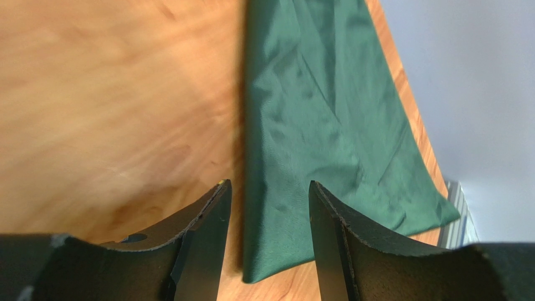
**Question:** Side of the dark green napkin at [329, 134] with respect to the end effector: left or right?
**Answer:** right

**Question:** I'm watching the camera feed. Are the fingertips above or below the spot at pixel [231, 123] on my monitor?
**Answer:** below

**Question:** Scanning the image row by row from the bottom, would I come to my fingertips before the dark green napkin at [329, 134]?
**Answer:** yes

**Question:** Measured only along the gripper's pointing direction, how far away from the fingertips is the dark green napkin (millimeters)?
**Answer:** 91

